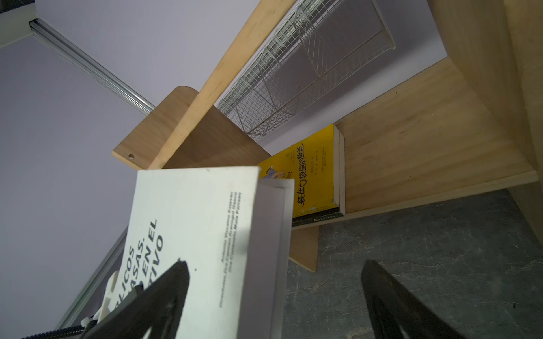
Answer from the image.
Operator: Let me check the distance from the yellow book at (311, 176) to point (78, 15). (Unit: m)
Robot: 0.817m.
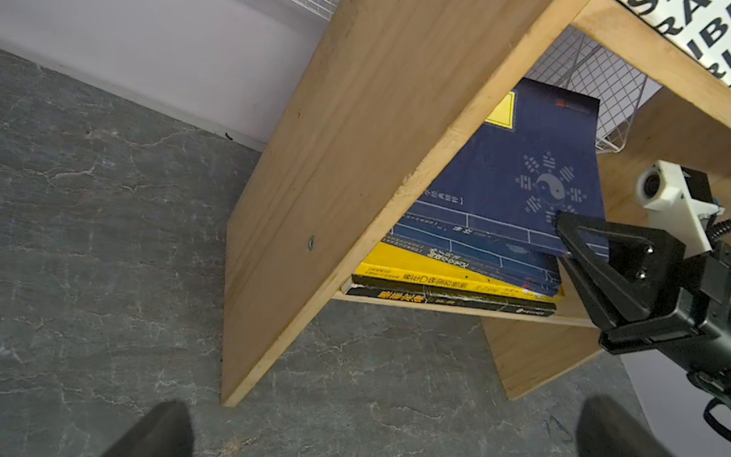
Operator: Let me check the distance from the black book at (448, 294) to the yellow book at (420, 264). (Unit: m)
Robot: 0.041m.
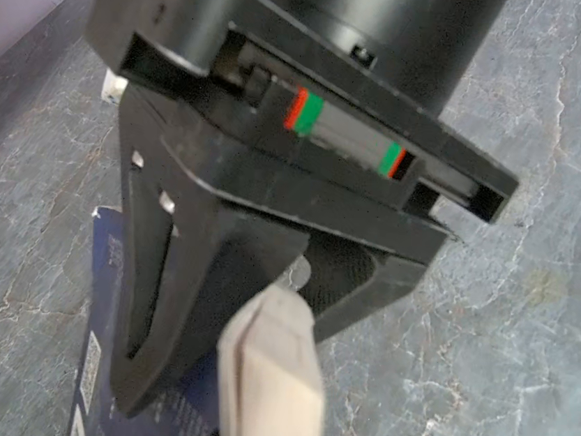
Operator: Let me check the distance from point (434, 142) to point (554, 404). (Unit: m)
Robot: 0.196m.
